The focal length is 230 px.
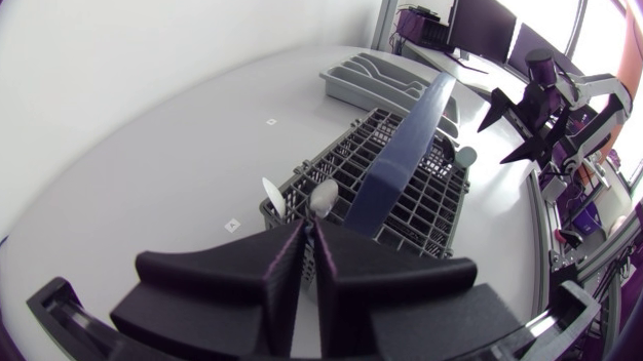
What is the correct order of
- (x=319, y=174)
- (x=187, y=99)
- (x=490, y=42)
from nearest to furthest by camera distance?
(x=319, y=174) < (x=187, y=99) < (x=490, y=42)

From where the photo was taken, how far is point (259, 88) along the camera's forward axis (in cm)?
52.3

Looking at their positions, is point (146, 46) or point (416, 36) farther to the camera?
point (416, 36)

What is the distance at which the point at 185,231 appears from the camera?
0.868 feet

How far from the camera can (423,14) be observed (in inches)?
42.06

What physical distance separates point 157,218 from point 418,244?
32.0cm

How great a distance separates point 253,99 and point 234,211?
292 mm

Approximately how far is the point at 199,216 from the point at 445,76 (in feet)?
1.085

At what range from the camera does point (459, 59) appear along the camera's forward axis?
1176 mm

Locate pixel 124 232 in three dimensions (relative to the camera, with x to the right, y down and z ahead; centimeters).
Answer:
(-27.6, 8.1, 23.7)

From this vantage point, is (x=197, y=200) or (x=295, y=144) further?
(x=295, y=144)

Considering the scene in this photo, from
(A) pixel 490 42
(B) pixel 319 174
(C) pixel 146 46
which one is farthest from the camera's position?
(A) pixel 490 42

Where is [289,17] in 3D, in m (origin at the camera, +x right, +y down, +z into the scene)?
(-0.109, -0.563, 0.660)

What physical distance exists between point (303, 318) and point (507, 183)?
53.2 centimetres

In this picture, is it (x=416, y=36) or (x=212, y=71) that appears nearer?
(x=212, y=71)

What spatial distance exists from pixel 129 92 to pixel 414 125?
0.555 m

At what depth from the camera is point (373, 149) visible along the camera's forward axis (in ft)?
0.803

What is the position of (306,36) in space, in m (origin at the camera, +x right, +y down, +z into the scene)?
(-0.057, -0.576, 0.804)

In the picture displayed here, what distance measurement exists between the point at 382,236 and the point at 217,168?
277mm

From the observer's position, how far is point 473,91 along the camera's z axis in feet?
2.670

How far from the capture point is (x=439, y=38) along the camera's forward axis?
114.9 centimetres

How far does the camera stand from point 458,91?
2.476ft

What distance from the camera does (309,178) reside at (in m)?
0.200
